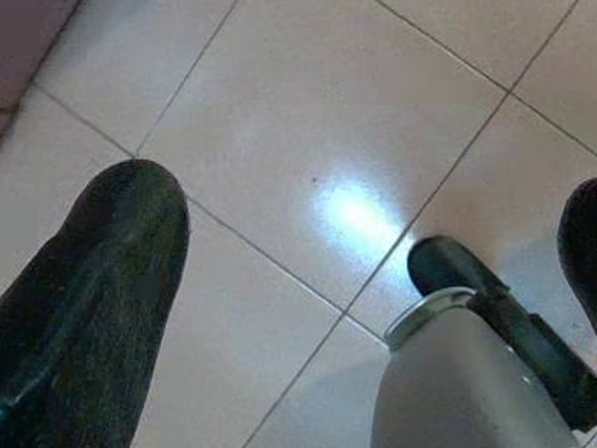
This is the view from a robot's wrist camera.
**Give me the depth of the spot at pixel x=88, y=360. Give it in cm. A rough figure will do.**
7 cm

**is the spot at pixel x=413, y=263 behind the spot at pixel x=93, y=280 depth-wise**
Yes

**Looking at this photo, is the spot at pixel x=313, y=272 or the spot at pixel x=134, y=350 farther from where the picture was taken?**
The spot at pixel x=313, y=272

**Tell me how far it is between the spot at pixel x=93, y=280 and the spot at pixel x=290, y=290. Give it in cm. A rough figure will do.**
64 cm

